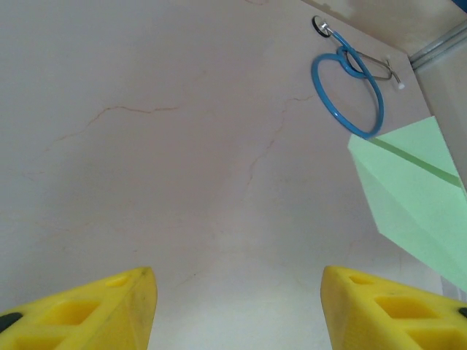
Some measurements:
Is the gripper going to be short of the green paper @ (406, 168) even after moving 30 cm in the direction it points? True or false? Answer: false
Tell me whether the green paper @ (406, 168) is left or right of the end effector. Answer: Confirmed: right.
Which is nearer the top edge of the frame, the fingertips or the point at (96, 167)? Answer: The point at (96, 167) is nearer the top of the frame than the fingertips.
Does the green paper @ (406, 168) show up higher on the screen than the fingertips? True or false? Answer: True.
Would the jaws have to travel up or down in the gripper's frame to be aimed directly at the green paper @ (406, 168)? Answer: Move down.
